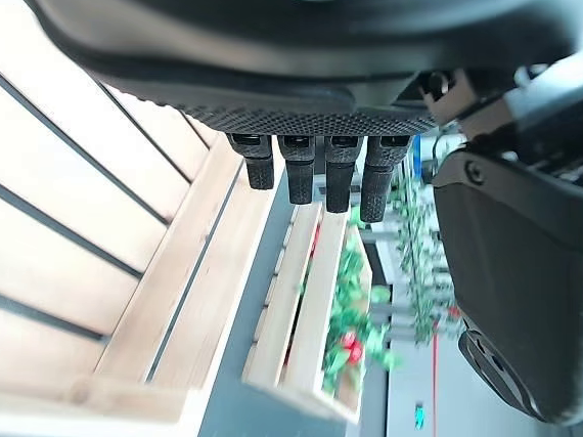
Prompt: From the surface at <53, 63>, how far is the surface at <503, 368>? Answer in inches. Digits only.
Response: 15.1

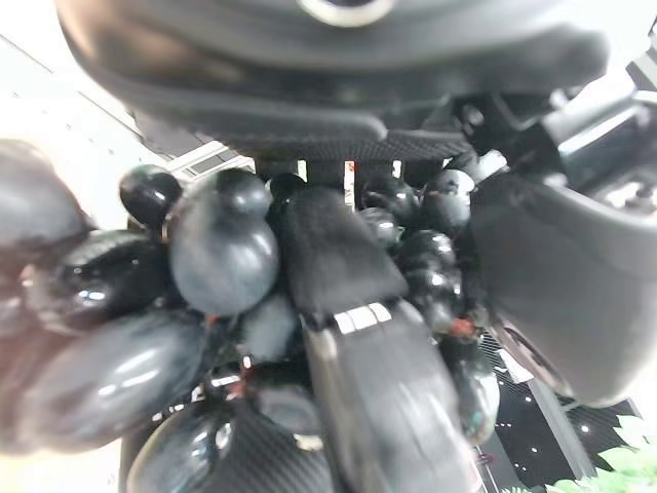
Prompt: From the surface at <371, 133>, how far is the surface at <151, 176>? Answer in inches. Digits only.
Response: 2.3

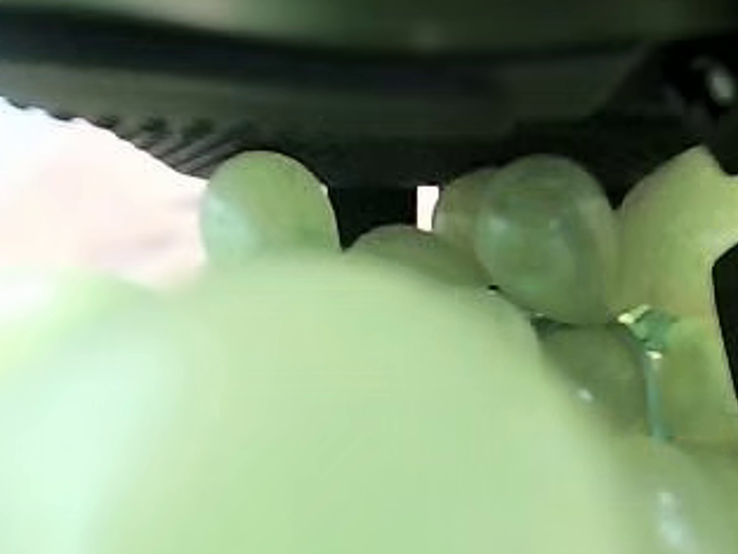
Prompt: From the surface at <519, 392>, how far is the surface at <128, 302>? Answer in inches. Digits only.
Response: 1.6

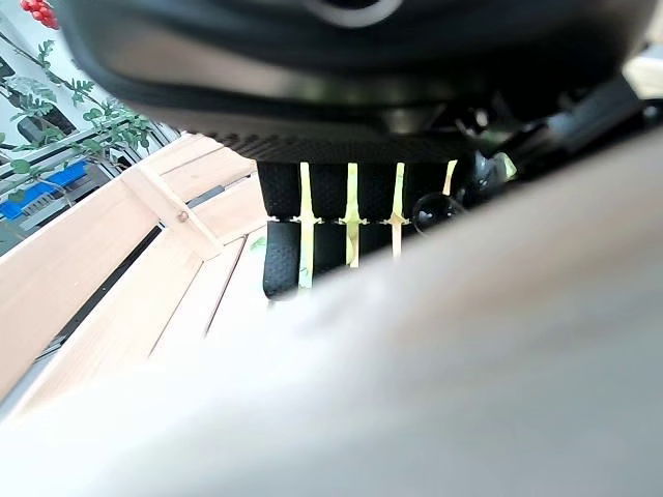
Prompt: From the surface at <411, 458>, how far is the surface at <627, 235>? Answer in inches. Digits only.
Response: 4.1

